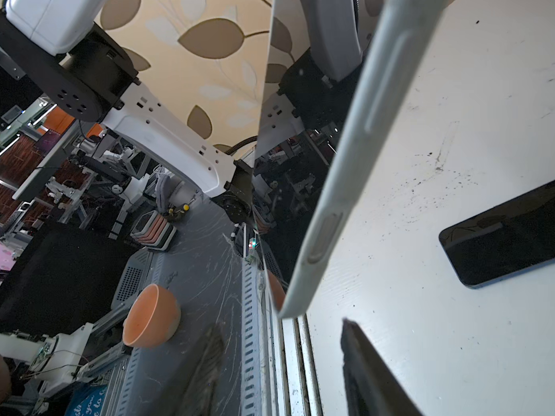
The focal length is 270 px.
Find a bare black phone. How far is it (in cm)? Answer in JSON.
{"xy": [537, 230], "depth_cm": 27.0}
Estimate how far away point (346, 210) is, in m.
0.069
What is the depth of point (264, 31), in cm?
61.3
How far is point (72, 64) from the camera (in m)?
0.327
